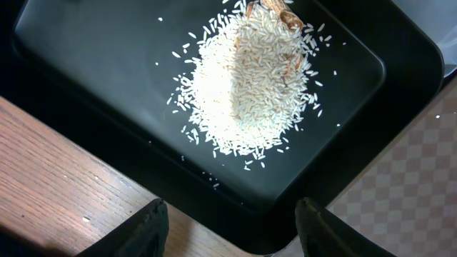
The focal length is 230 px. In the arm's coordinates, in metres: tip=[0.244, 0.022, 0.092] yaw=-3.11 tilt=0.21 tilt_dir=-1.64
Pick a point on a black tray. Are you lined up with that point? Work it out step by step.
Black tray: pixel (83, 78)
Spot straight below the gripper: (226, 140)
Error right in the image ≈ -0.113 m
Error up in the image ≈ 0.050 m
Image right, in the arm's axes = (cos(yaw), sin(yaw)) = (cos(-3.11), sin(-3.11)) = (-1.000, -0.032)
Image up, in the arm's axes = (-sin(yaw), cos(yaw)) = (0.032, -1.000)
Move = error right · image right + error up · image up = -0.113 · (-1.000, -0.032) + 0.050 · (0.032, -1.000) = (0.115, -0.046) m
Goal = tip + move = (0.244, 0.022) + (0.115, -0.046) = (0.359, -0.024) m
Distance to move = √(0.115² + (-0.046)²) = 0.124 m
Lined up (within 0.02 m)? 0.124 ≥ 0.02, so no
